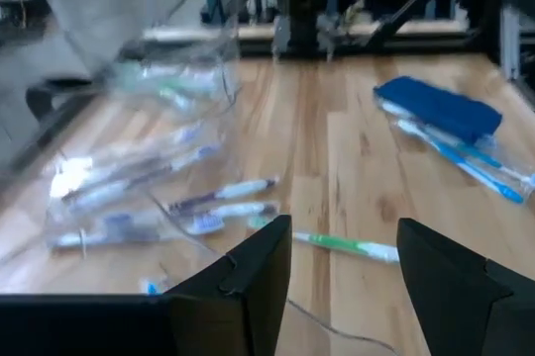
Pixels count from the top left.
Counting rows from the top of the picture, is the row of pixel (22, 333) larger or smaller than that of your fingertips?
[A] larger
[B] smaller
[A] larger

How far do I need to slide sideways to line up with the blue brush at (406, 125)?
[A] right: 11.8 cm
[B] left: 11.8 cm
[A] right: 11.8 cm

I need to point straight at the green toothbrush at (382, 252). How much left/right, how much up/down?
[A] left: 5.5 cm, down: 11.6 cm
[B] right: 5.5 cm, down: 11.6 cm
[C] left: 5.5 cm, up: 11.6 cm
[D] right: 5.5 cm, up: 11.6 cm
[B] right: 5.5 cm, down: 11.6 cm

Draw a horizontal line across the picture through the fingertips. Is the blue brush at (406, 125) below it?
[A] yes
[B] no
[B] no

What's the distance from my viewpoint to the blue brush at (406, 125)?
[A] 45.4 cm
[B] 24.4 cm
[A] 45.4 cm

